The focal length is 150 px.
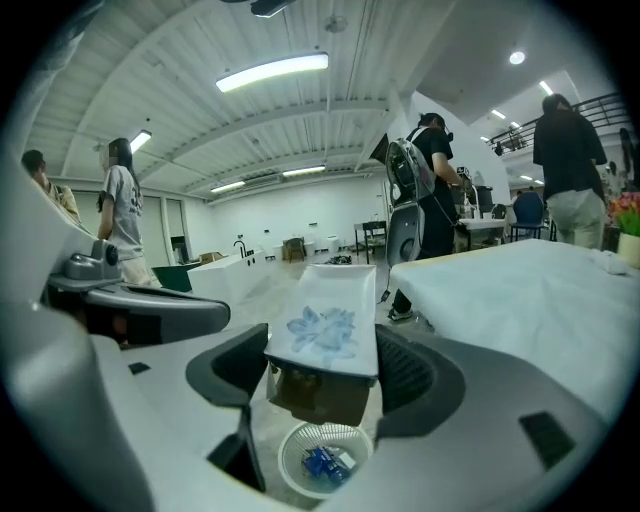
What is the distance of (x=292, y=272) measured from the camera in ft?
10.365

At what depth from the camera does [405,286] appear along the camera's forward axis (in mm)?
265

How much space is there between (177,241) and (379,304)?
18.159 feet

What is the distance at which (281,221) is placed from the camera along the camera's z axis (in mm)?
4734

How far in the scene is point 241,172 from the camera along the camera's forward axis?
11.608ft

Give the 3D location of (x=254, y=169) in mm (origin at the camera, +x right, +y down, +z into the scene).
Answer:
(-1690, -2224, 3526)

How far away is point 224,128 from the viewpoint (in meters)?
1.836

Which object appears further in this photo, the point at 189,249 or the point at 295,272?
the point at 189,249

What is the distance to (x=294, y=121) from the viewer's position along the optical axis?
2.182 m

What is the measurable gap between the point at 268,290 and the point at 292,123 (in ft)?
9.751

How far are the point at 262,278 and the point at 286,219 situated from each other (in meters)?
2.452

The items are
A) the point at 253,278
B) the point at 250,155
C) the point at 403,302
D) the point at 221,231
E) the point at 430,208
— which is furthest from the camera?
the point at 221,231

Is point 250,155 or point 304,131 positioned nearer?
point 304,131

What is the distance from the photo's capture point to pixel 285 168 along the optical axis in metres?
3.988

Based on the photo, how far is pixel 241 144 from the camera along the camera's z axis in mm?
2534

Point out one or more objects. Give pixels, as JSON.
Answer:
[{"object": "round white mesh bin", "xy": [292, 470]}, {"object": "crumpled blue scrap", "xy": [322, 464]}]

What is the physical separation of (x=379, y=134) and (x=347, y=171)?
1.938 metres

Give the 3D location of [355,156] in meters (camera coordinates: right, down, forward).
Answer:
(1.021, -2.668, 3.676)
